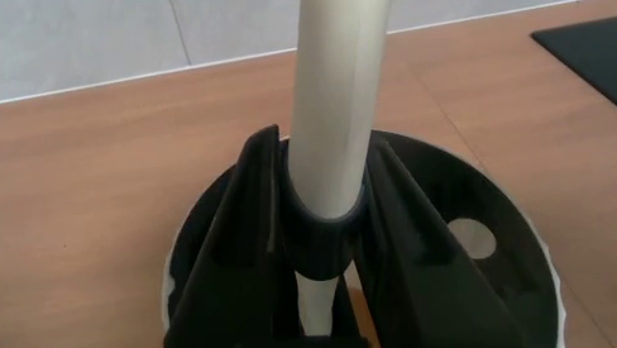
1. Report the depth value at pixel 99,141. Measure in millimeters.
504 millimeters
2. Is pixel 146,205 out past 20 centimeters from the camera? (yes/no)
yes
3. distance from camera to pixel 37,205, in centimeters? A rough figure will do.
43 centimeters
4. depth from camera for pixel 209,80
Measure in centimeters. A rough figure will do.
58 centimeters
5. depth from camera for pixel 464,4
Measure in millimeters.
681 millimeters
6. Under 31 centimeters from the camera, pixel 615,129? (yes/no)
no
